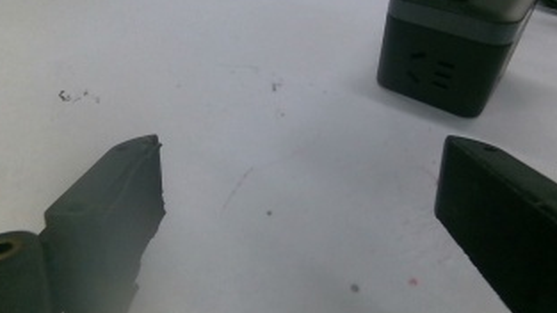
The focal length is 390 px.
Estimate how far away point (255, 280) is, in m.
0.15
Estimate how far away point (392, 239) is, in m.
0.15
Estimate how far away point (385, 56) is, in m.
0.21
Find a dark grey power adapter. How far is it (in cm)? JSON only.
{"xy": [463, 0], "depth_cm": 17.6}
